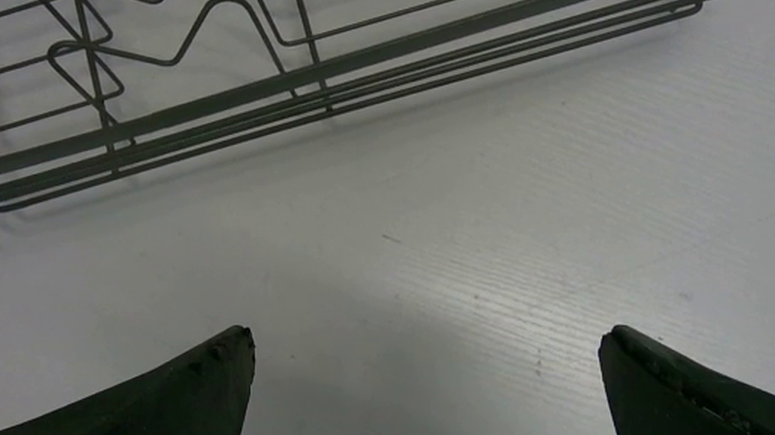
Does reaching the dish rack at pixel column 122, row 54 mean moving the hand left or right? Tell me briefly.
Left, that's it.
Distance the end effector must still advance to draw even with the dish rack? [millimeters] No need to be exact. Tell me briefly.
Around 197 mm to go.
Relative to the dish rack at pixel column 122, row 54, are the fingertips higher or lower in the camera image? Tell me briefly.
The fingertips are lower in the camera image.
